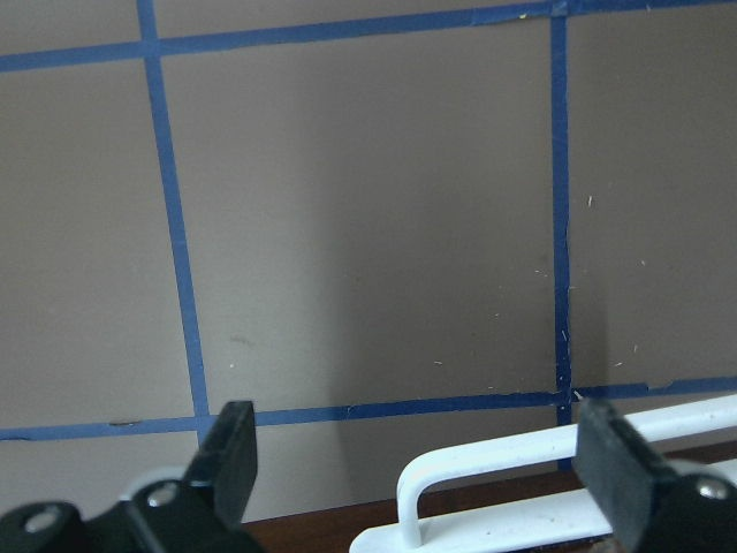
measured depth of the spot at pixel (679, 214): 33.4 cm
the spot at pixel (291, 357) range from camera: 35.4 cm
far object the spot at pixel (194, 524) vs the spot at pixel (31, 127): the spot at pixel (31, 127)
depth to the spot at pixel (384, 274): 34.4 cm
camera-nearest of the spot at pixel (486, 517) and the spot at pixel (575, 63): the spot at pixel (486, 517)
